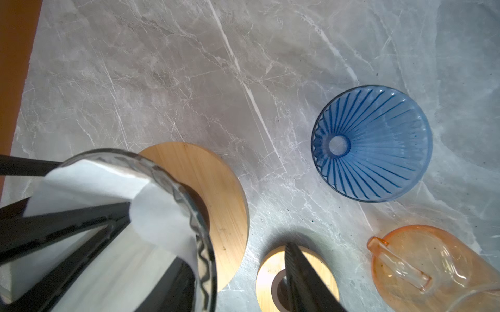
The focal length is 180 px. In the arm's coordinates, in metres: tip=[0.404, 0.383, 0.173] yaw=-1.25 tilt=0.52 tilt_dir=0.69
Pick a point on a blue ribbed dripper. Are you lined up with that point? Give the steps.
Blue ribbed dripper: at (370, 143)
Spot straight below the gripper: (251, 225)
Offset right in the image ≈ 0.119 m
Offset up in the image ≈ 0.058 m
Image right, in the arm's axes = (cos(yaw), sin(yaw)) = (cos(-1.25), sin(-1.25)) = (0.315, -0.949)
Image up, in the arm's axes = (-sin(yaw), cos(yaw)) = (0.949, 0.315)
Move = offset right × image right + offset up × image up = 0.119 × (0.315, -0.949) + 0.058 × (0.949, 0.315) = (0.093, -0.095) m
Goal = tip + move = (0.404, 0.383) + (0.093, -0.095) = (0.497, 0.288) m
Length of the move = √(0.093² + (-0.095)²) = 0.133 m
Lined up (within 0.02 m)? 0.133 ≥ 0.02, so no
